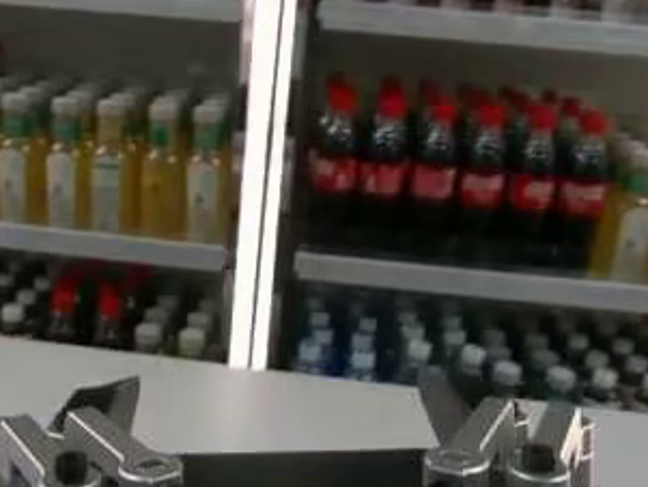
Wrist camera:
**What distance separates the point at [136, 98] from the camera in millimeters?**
approximately 1078 millimeters

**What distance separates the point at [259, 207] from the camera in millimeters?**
approximately 916 millimeters

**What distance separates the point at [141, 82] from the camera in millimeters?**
approximately 1268 millimeters

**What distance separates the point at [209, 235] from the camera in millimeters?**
approximately 1042 millimeters

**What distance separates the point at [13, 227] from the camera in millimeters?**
approximately 1031 millimeters

